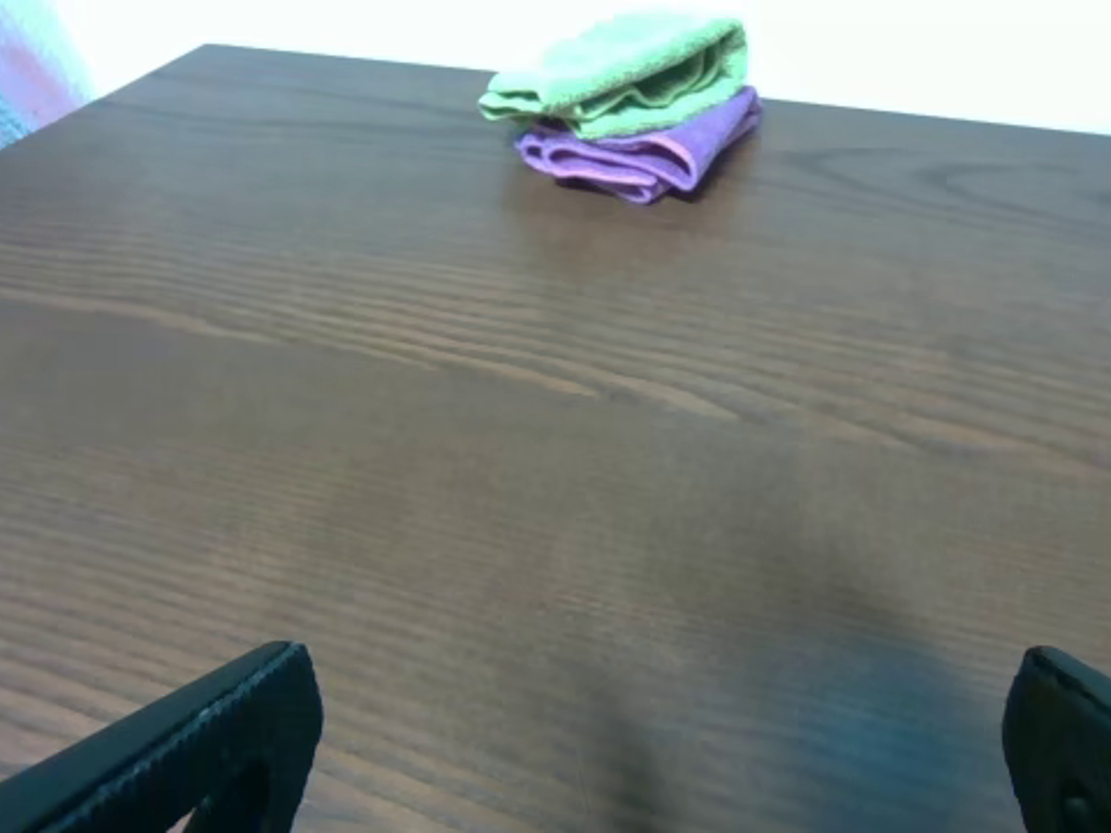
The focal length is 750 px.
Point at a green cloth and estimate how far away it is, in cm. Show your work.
Position in the image: (653, 68)
Opposite edges: (480, 104), (745, 51)
Size in the image = sqrt((745 - 480)^2 + (104 - 51)^2) = 270 px
True size: about 17.0 cm
Depth = focal length * true size / size in the image = 750 * 17.0 / 270 = 47.2 cm
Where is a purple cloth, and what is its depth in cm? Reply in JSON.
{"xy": [637, 165], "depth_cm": 43.9}
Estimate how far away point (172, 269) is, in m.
0.403
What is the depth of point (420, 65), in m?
0.617
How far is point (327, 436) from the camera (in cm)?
31.6
